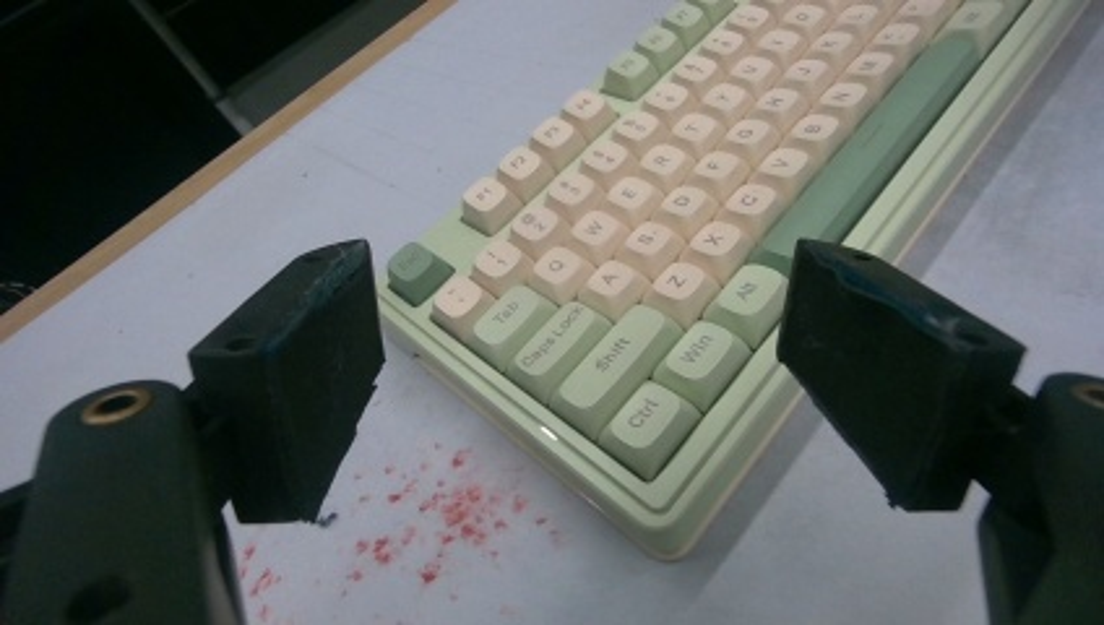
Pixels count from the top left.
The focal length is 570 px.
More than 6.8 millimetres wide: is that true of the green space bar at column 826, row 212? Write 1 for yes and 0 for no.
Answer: 1
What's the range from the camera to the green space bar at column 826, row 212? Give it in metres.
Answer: 0.17 metres
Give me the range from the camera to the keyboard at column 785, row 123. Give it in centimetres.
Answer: 20 centimetres
